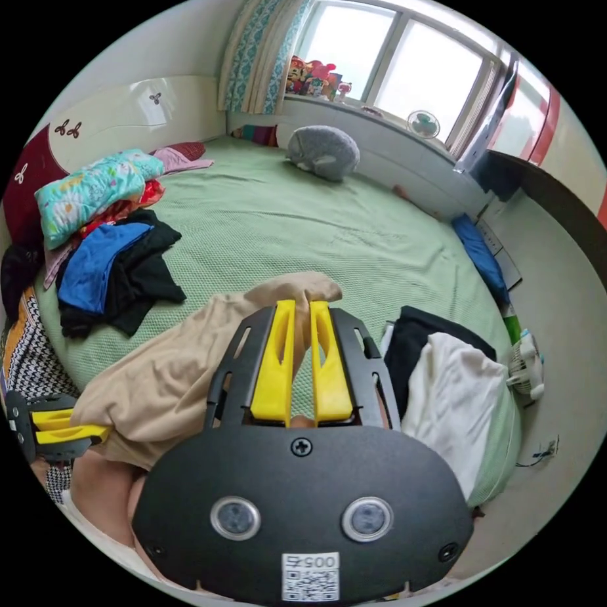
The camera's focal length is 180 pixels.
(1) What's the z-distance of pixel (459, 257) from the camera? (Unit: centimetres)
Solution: 74.1 centimetres
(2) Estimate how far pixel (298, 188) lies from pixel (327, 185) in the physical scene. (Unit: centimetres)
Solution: 20.3 centimetres
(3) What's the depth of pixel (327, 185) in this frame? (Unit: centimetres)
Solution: 82.6 centimetres
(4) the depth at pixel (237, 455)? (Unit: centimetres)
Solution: 4.1 centimetres
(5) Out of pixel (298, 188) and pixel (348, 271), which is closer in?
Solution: pixel (348, 271)
